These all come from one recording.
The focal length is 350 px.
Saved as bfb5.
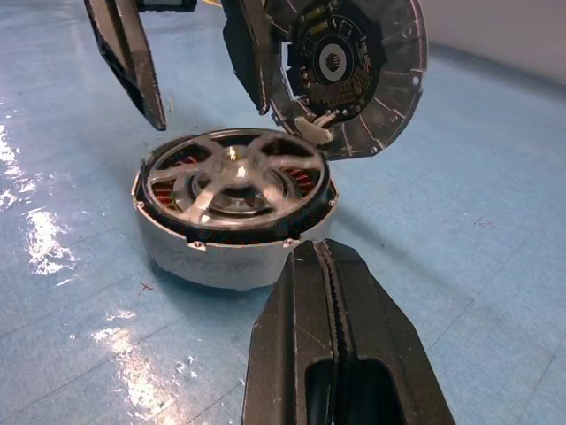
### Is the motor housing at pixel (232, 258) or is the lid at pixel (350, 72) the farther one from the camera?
lid

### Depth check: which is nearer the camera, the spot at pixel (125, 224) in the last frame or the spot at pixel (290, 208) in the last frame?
spot at pixel (290, 208) in the last frame

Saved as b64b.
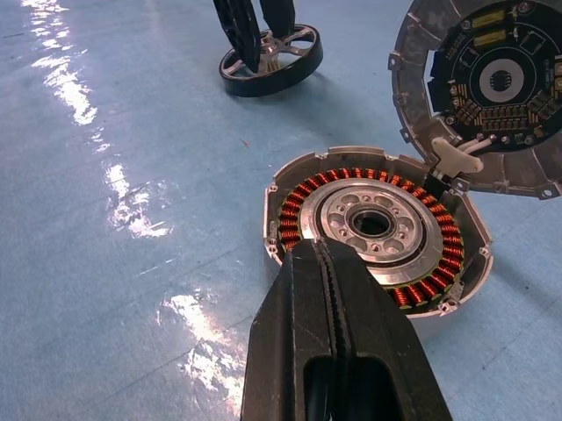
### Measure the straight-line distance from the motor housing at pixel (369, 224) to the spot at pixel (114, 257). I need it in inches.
4.9

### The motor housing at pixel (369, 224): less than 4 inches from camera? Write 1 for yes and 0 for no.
0

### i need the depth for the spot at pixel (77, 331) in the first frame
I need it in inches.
5.4

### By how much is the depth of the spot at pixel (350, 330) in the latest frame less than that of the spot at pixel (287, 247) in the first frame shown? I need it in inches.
2.9

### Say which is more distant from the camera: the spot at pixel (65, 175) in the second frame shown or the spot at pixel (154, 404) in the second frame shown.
spot at pixel (65, 175) in the second frame shown

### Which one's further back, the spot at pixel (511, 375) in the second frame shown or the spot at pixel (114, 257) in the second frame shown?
spot at pixel (114, 257) in the second frame shown

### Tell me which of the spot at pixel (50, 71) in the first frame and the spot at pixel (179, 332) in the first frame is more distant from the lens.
spot at pixel (50, 71) in the first frame

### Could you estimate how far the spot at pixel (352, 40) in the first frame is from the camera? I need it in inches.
6.0

